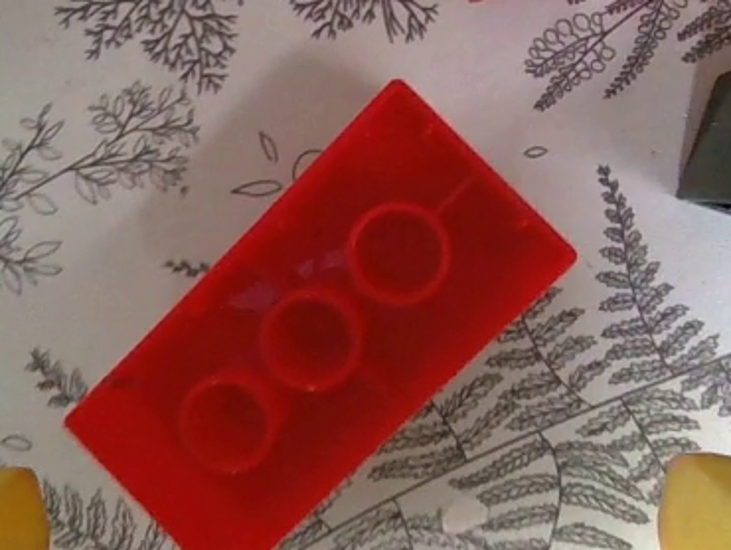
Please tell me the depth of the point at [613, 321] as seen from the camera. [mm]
Estimated at 118 mm.

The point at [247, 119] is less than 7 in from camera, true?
Yes.

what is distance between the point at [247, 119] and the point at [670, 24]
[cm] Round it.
It's about 7 cm.

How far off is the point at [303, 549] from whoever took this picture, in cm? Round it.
It's about 13 cm away.

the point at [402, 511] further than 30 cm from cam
No.

